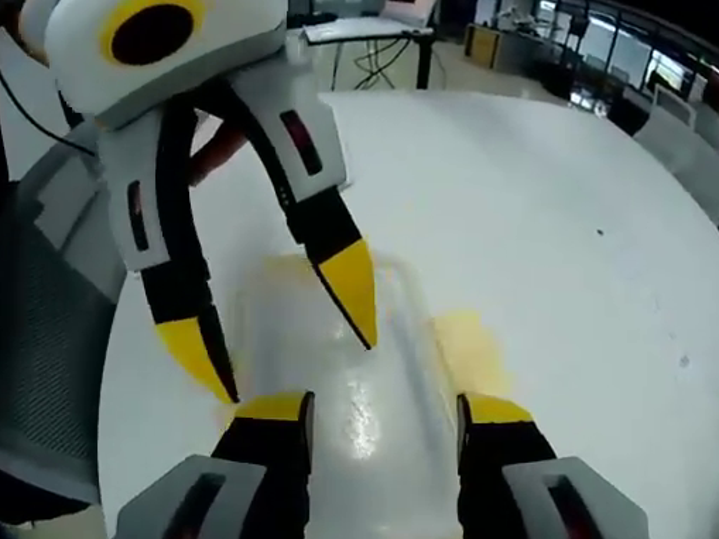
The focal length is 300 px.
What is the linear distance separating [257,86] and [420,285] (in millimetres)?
208

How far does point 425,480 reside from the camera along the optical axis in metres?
0.160

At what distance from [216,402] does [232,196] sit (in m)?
0.249

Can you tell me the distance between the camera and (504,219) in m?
0.312

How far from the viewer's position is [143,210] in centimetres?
8.7

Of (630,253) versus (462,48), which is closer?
(630,253)

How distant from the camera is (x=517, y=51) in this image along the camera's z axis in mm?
3098

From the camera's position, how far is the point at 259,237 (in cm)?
29.9

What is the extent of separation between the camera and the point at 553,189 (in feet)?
1.167

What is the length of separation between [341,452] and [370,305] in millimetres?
122

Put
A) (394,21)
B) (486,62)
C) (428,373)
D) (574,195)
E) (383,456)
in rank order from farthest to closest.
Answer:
1. (486,62)
2. (394,21)
3. (574,195)
4. (428,373)
5. (383,456)

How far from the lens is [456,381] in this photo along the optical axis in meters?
0.203

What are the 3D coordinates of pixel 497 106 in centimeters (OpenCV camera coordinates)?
(31.5, -37.7, 56.3)

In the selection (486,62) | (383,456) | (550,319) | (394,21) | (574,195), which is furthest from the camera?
(486,62)

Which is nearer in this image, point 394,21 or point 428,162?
point 428,162

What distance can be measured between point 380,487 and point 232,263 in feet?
0.774

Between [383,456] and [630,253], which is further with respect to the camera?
[630,253]

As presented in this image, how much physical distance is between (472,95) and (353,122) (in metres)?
0.356

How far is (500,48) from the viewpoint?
10.268 ft

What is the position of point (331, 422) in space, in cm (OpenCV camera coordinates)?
(-2.1, 10.6, 18.8)

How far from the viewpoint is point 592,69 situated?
8.285ft

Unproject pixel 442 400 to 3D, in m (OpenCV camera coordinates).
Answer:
(0.059, 0.095, 0.196)

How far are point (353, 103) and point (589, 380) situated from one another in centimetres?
58.6
